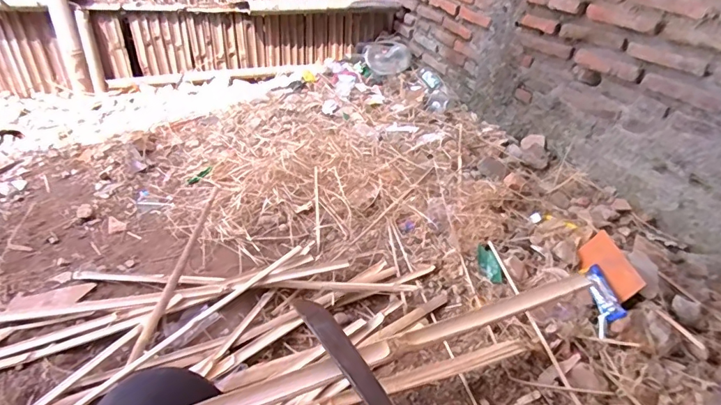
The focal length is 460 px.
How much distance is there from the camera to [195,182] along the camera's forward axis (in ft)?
4.821

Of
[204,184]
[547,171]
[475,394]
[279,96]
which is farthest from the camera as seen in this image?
[279,96]

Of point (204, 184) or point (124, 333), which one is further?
point (204, 184)

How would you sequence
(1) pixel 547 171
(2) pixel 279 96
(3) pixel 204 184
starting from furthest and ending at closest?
1. (2) pixel 279 96
2. (1) pixel 547 171
3. (3) pixel 204 184

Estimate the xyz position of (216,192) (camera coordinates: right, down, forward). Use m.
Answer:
(-0.441, -0.030, 1.393)

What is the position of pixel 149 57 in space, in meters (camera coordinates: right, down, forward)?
(-0.900, -0.619, 1.927)

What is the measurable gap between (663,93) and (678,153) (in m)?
0.179

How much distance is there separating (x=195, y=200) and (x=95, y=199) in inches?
12.91

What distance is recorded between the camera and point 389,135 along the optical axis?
1718mm

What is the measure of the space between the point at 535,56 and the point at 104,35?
65.90 inches

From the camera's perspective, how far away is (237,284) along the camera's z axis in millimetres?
1101

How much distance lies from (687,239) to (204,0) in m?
1.954

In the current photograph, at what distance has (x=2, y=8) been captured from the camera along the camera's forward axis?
172.8 centimetres

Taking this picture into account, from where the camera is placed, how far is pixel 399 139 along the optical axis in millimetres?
1698

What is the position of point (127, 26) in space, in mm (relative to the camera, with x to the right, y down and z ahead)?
(-982, -743, 1897)

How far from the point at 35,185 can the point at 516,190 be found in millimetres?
1565

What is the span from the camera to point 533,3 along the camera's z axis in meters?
1.634

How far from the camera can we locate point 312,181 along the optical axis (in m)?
1.436

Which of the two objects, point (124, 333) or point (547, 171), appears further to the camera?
point (547, 171)

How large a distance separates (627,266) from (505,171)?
1.660ft

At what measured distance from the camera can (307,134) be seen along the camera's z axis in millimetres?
1722

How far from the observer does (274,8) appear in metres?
2.059

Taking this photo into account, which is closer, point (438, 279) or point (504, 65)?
point (438, 279)
